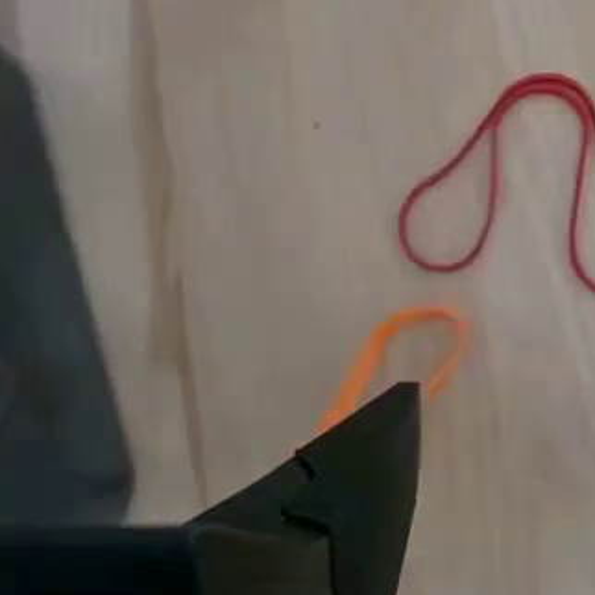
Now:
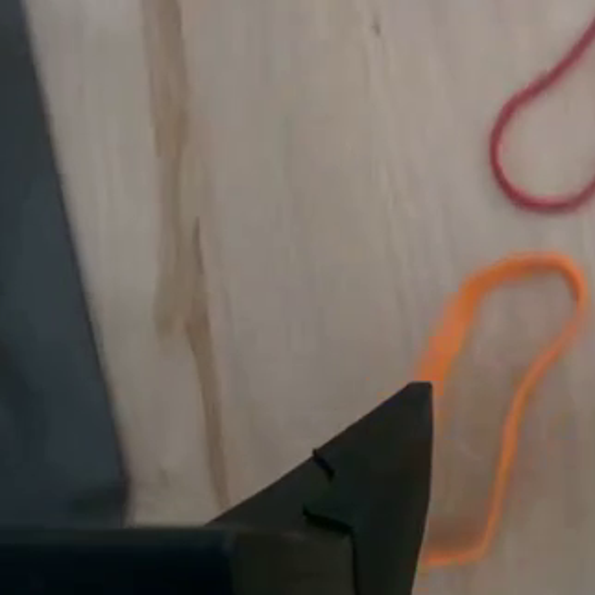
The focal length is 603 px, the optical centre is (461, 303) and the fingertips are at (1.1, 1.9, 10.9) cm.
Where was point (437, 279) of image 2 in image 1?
[356, 325]
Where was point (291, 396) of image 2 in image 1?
[252, 412]
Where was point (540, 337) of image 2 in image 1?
[430, 369]
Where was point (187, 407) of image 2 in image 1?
[175, 421]
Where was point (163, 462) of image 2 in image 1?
[158, 462]
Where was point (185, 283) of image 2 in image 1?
[172, 325]
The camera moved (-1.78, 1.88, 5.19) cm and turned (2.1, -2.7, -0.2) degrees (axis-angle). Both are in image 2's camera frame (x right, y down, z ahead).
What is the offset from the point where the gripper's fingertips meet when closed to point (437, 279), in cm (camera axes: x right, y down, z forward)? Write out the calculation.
Match in image 1: (356, 325)
Lens distortion: small
Corrected for the turn = (356, 325) rotated by (-2.1, 2.7, 0.2) degrees = (385, 347)
Shift in y = 347 − 279 = 68 px
Pixels from centre = 347 − 303 = 44 px
Depth = (focal length × move down − pixels from centre × move ahead) / shift = (603 × 1.88 − 44 × 5.19) / 68 = (1133.64 − 228.36) / 68 = 905.28 / 68 = 13.3 cm
Right of the camera = (x − centre x) × depth / focal length = (437 − 461) × 13.3 / 603 = -0.5 cm
Down from the camera = (y − centre y) × depth / focal length = (279 − 303) × 13.3 / 603 = -0.5 cm
From the fingertips = (right, down, depth) − fingertips = (-0.5, -0.5, 13.3) − (1.1, 1.9, 10.9) = (-1.6, -2.4, 2.4) cm
If I closed now, would that point be between the fingertips? no
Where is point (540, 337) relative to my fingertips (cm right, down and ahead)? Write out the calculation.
Match in image 1: (430, 369)
Lens distortion: small
Corrected for the turn = (430, 369) rotated by (-2.1, 2.7, 0.2) degrees = (458, 391)
Shift in x = 458 − 540 = -82 px
Pixels from centre = 458 − 461 = -3 px
Depth = (focal length × move right − pixels from centre × move ahead) / shift = (603 × (-1.78) − (-3) × 5.19) / (-82) = (-1073.34 − (-15.57)) / (-82) = -1057.77 / (-82) = 12.9 cm
Right of the camera = (x − centre x) × depth / focal length = (540 − 461) × 12.9 / 603 = 1.7 cm
Down from the camera = (y − centre y) × depth / focal length = (337 − 303) × 12.9 / 603 = 0.7 cm
From the fingertips = (right, down, depth) − fingertips = (1.7, 0.7, 12.9) − (1.1, 1.9, 10.9) = (0.6, -1.2, 2.0) cm
If I closed now, would that point be between the fingertips? no
